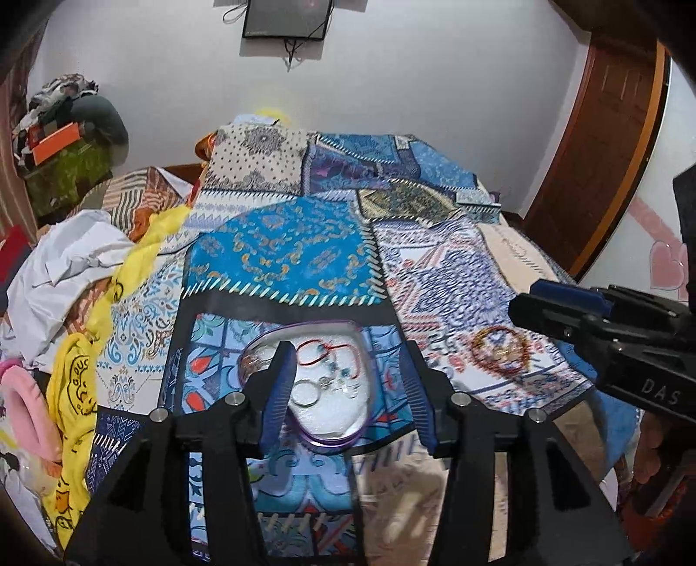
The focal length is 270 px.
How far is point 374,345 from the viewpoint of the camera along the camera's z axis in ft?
0.78

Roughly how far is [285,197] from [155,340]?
0.38 metres

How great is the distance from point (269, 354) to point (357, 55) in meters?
1.46

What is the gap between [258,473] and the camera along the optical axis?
0.14 meters

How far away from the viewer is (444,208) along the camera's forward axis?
0.52 metres

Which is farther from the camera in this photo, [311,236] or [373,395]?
[311,236]

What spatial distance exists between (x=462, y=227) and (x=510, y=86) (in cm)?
170.4

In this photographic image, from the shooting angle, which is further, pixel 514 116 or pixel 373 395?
pixel 514 116

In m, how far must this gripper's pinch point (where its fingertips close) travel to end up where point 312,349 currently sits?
0.08

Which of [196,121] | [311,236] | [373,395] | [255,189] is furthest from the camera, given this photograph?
[196,121]

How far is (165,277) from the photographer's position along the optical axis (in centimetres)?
23.4

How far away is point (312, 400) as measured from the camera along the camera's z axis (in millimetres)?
167

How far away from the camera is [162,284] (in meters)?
0.23

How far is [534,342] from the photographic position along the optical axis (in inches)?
8.57

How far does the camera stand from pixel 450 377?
182 millimetres

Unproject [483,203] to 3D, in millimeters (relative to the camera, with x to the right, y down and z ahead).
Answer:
(348, -201, 609)

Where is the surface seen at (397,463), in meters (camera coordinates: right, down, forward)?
(0.031, 0.116, 0.140)

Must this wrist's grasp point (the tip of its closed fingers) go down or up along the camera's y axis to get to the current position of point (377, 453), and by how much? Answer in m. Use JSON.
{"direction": "down", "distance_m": 0.084}

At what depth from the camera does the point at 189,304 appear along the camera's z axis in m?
0.23

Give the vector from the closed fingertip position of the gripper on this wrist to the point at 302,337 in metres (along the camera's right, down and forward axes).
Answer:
(-0.036, 0.009, 0.073)

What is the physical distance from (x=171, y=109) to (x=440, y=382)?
5.313 ft

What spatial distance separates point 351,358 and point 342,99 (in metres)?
1.42

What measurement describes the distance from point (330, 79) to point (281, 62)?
0.899 ft

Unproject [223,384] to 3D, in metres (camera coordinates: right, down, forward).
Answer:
(-0.099, 0.082, 0.183)

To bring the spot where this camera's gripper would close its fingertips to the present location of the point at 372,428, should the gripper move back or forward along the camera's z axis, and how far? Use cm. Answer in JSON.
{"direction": "forward", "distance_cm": 4.5}

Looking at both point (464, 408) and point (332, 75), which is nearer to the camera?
point (464, 408)

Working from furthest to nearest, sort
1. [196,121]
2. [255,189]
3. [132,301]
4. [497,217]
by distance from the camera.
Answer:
[196,121] > [497,217] > [255,189] > [132,301]
